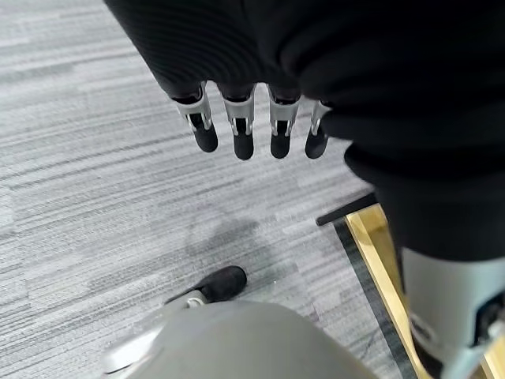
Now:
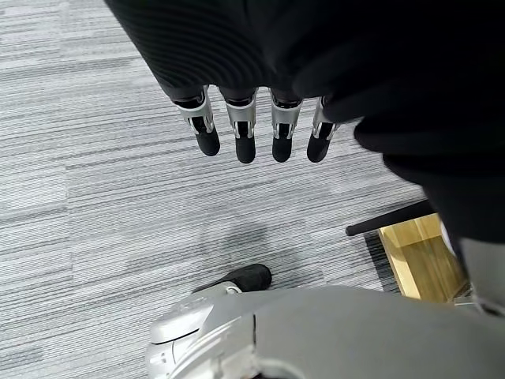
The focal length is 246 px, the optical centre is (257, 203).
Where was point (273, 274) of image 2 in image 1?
[247, 274]
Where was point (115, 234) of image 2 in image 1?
[73, 254]
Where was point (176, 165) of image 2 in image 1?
[134, 173]
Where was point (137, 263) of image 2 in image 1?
[101, 282]
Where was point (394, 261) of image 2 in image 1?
[362, 246]
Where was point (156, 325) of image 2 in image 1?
[107, 350]
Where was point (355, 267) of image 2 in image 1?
[327, 256]
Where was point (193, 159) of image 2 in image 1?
[153, 165]
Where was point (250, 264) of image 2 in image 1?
[223, 267]
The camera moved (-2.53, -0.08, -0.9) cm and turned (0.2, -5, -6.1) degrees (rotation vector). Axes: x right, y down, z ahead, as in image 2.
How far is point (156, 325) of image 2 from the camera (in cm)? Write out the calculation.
Same point in image 1: (107, 350)
Lens distortion: small
Without the rotation = (107, 350) rotated by (-0.2, 5, 6.1) degrees = (121, 329)
Disparity in x = 121 - 156 = -35 px
Pixels from centre = 121 - 257 = -136 px
Depth = (focal length * move right - pixels from centre * move ahead) / disparity = (246 * (-2.53) - (-136) * (-0.9)) / (-35) = (-622.38 - 122.4) / (-35) = -744.78 / (-35) = 21.3 cm
